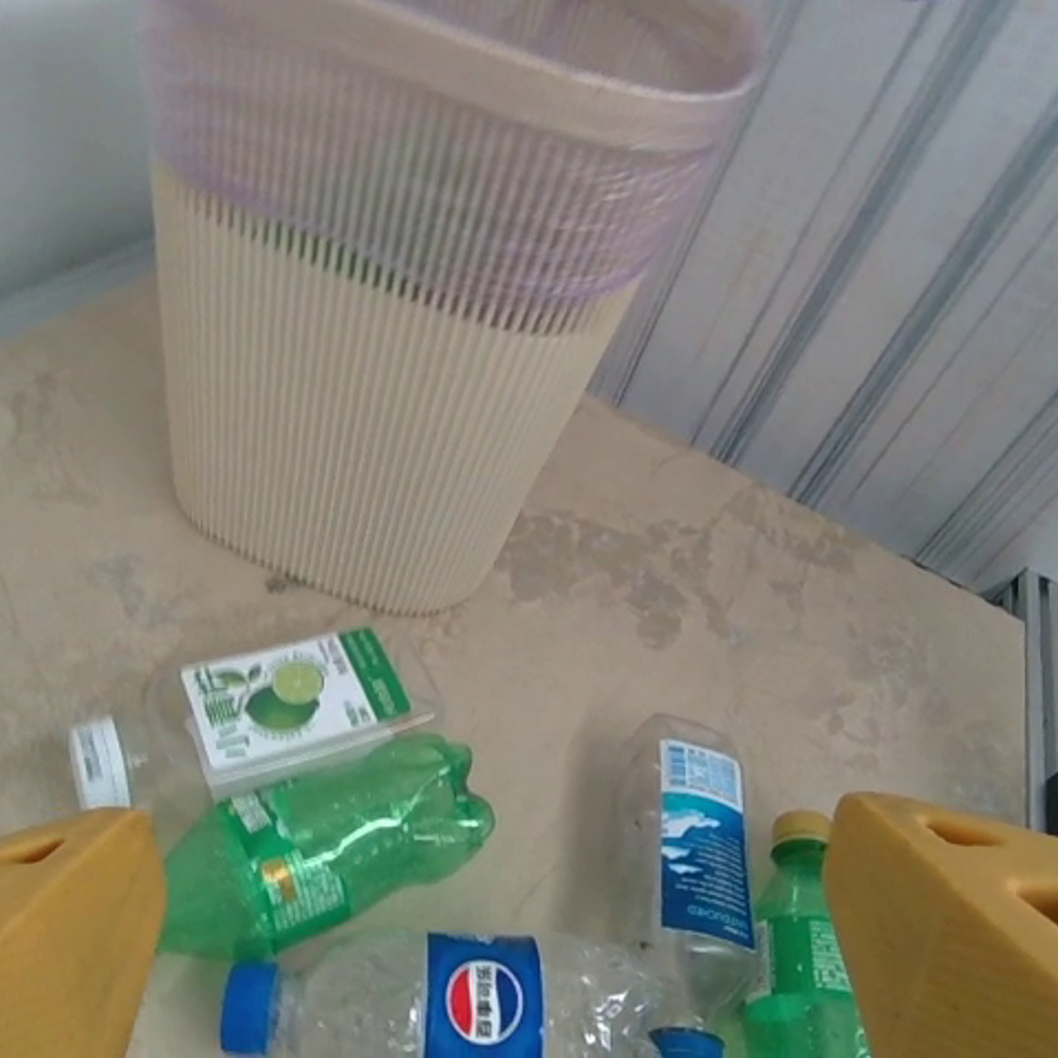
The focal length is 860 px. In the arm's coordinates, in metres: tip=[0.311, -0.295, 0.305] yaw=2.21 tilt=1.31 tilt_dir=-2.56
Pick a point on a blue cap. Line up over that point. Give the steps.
Blue cap: pixel (254, 981)
Going straight down, the gripper lands: below the picture
Error right in the picture ≈ -0.024 m
Error up in the picture ≈ 0.072 m
Picture right, in the arm's axes = (cos(yaw), sin(yaw)) = (cos(2.21), sin(2.21)) = (-0.597, 0.803)
Picture up, in the arm's axes = (-sin(yaw), cos(yaw)) = (-0.803, -0.597)
Move = error right · picture right + error up · picture up = -0.024 · (-0.597, 0.803) + 0.072 · (-0.803, -0.597) = (-0.043, -0.062) m
Target = tip + move = (0.311, -0.295) + (-0.043, -0.062) = (0.268, -0.357) m
Length of the move = √((-0.043)² + (-0.062)²) = 0.075 m
Lined up before moving (within 0.02 m)? 0.075 ≥ 0.02, so no
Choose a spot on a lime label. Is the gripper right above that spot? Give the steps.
Lime label: pixel (307, 693)
Going straight down, the gripper lands: below the picture
Error right in the picture ≈ -0.025 m
Error up in the picture ≈ 0.191 m
Picture right, in the arm's axes = (cos(yaw), sin(yaw)) = (cos(2.21), sin(2.21)) = (-0.597, 0.803)
Picture up, in the arm's axes = (-sin(yaw), cos(yaw)) = (-0.803, -0.597)
Move = error right · picture right + error up · picture up = -0.025 · (-0.597, 0.803) + 0.191 · (-0.803, -0.597) = (-0.138, -0.134) m
Target = tip + move = (0.311, -0.295) + (-0.138, -0.134) = (0.173, -0.429) m
Length of the move = √((-0.138)² + (-0.134)²) = 0.192 m
Lined up (within 0.02 m)? 0.192 ≥ 0.02, so no
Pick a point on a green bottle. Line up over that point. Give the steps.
Green bottle: pixel (294, 858)
Going straight down, the gripper lands: below the picture
Error right in the picture ≈ -0.017 m
Error up in the picture ≈ 0.109 m
Picture right, in the arm's axes = (cos(yaw), sin(yaw)) = (cos(2.21), sin(2.21)) = (-0.597, 0.803)
Picture up, in the arm's axes = (-sin(yaw), cos(yaw)) = (-0.803, -0.597)
Move = error right · picture right + error up · picture up = -0.017 · (-0.597, 0.803) + 0.109 · (-0.803, -0.597) = (-0.077, -0.079) m
Target = tip + move = (0.311, -0.295) + (-0.077, -0.079) = (0.234, -0.374) m
Length of the move = √((-0.077)² + (-0.079)²) = 0.110 m
Lined up before moving (within 0.02 m)? 0.110 ≥ 0.02, so no
